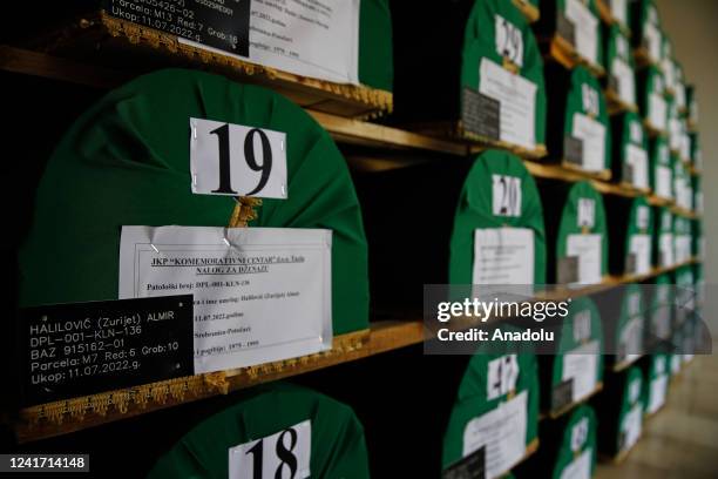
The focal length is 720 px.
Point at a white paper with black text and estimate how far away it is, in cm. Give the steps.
Position in the image: (238, 288)
Edges: (121, 255), (330, 314)
Span in pixels = sqrt((330 - 121)**2 + (314 - 255)**2) = 217 px
Actual span ~ 30.6 cm
Depth = focal length * actual span / span in pixels = 720 * 30.6 / 217 = 101.5 cm
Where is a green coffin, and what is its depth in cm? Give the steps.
Position in the image: (157, 187)
Edges: (38, 194), (350, 182)
Span in pixels = sqrt((350 - 38)**2 + (194 - 182)**2) = 312 px
Actual span ~ 39.4 cm
Depth = focal length * actual span / span in pixels = 720 * 39.4 / 312 = 90.9 cm
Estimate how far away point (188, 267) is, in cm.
94.3
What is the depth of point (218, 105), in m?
0.978
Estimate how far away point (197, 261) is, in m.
0.952
